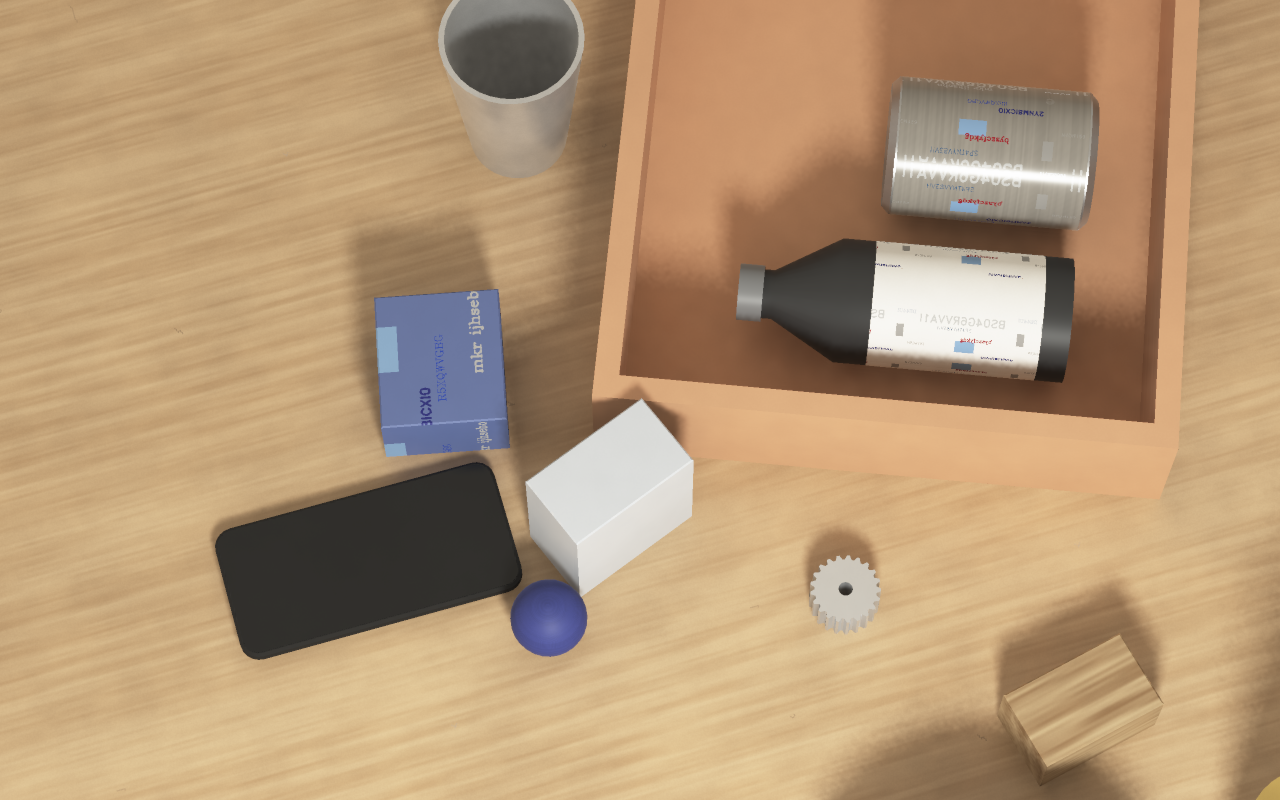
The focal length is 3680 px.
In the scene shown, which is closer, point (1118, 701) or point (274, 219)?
point (1118, 701)

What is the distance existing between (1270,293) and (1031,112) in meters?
0.169

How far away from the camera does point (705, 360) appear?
1.967 meters

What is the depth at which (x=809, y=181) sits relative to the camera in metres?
2.006

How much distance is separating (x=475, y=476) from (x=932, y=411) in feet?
0.806

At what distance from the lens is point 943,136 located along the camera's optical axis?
6.348ft

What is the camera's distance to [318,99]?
2.028 metres

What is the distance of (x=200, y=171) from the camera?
2012 millimetres

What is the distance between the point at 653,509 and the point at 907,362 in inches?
6.31

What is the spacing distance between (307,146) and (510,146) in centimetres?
12.7

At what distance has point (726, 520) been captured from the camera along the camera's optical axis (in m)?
1.937

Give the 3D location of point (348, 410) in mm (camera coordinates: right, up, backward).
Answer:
(-155, -6, -1960)

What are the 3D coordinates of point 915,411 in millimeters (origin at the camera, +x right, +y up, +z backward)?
(141, -6, -1878)

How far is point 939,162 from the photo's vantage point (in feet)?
6.351

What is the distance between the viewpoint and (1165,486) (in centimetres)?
194.3

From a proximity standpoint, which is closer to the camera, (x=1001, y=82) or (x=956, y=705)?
(x=956, y=705)
